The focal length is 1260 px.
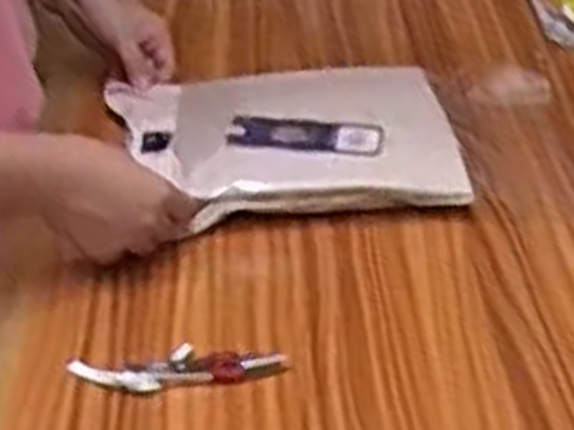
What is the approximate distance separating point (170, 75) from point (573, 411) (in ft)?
1.669

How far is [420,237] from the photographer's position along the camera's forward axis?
3.012ft

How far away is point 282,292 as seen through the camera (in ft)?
2.835

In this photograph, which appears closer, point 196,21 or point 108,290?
point 108,290

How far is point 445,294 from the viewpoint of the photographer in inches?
33.49

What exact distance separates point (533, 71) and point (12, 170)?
0.566 meters

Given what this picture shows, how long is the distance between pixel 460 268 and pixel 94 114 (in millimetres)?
358

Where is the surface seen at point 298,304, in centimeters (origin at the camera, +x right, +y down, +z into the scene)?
(0.8, 6.1, 84.7)

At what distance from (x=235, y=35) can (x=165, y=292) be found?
42.6 cm

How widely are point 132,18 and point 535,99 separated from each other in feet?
1.186

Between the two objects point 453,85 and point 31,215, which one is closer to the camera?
point 31,215

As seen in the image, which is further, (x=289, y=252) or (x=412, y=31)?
(x=412, y=31)

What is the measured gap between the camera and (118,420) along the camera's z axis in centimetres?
74.7

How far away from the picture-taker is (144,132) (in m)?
1.009

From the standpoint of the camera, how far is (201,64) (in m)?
1.160

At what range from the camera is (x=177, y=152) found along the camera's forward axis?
963 millimetres

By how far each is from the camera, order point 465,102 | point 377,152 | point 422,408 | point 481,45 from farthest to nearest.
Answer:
point 481,45
point 465,102
point 377,152
point 422,408

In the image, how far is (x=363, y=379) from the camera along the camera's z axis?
0.776 meters

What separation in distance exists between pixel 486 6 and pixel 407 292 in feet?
1.782

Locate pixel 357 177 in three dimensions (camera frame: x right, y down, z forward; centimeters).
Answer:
(5.3, -2.9, 94.9)

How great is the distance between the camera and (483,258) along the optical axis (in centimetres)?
90.2

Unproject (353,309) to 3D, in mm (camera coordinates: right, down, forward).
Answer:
(44, 63, 832)

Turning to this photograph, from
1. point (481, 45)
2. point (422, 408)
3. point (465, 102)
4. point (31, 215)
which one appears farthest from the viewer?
point (481, 45)
